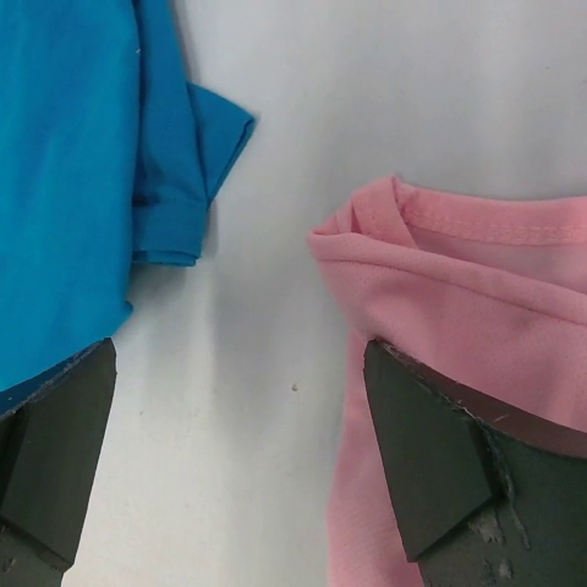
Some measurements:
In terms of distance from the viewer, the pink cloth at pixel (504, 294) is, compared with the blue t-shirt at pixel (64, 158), closer.
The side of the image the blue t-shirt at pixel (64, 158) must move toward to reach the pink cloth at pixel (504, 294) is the right.
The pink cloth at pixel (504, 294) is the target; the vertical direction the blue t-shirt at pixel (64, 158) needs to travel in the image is down.
